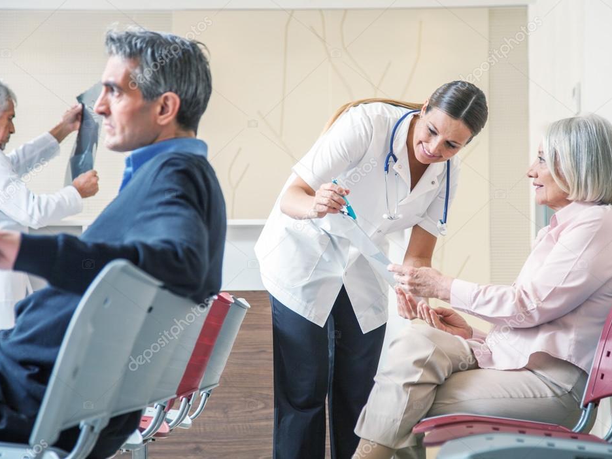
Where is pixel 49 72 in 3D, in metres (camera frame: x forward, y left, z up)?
(3.41, 1.30, 0.79)

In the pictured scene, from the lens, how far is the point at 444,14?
344 cm

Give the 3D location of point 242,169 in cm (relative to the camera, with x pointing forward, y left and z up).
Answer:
(336, 32, 30)

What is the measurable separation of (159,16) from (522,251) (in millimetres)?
2168

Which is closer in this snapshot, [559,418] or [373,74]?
[559,418]

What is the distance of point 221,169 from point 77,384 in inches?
103

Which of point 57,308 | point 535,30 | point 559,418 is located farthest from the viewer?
point 535,30

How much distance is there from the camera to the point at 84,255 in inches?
30.7

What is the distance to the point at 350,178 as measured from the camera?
1732 mm

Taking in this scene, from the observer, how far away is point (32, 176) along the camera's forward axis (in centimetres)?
337

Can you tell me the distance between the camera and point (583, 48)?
2028mm

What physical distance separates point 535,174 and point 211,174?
812mm

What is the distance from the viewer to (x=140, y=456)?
151 centimetres

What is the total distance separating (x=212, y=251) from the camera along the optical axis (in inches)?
38.0

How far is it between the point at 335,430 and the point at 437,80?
2148mm

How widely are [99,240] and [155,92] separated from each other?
0.24 metres

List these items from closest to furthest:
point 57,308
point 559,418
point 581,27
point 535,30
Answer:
1. point 57,308
2. point 559,418
3. point 581,27
4. point 535,30

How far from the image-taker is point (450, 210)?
335 centimetres

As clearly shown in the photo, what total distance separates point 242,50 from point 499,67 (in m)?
1.30

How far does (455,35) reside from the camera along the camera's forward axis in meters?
3.43

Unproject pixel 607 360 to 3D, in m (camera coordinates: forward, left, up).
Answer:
(1.21, -0.54, -0.23)

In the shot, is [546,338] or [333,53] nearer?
[546,338]

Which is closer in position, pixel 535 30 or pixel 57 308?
pixel 57 308
